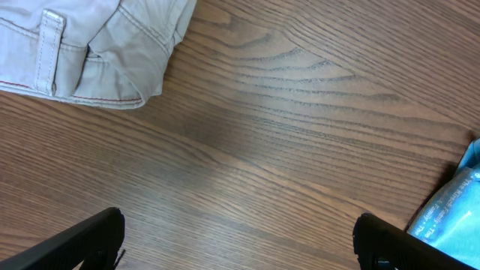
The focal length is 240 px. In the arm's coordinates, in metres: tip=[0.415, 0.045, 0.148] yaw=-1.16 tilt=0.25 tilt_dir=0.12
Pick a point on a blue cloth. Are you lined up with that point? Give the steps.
Blue cloth: at (445, 224)
Spot straight below the gripper: (228, 136)
Gap right in the picture ≈ 0.237 m
Gap up in the picture ≈ -0.095 m
Picture right, in the arm's axes = (cos(yaw), sin(yaw)) = (cos(-1.16), sin(-1.16)) = (0.399, -0.917)
Picture up, in the arm's axes = (-sin(yaw), cos(yaw)) = (0.917, 0.399)
Move = gap right × picture right + gap up × picture up = 0.237 × (0.399, -0.917) + (-0.095) × (0.917, 0.399) = (0.007, -0.255) m
New position = tip + move = (0.415, 0.045) + (0.007, -0.255) = (0.422, -0.210) m
Distance to move = √(0.007² + (-0.255)²) = 0.255 m
Lined up (within 0.02 m)? 0.255 ≥ 0.02, so no
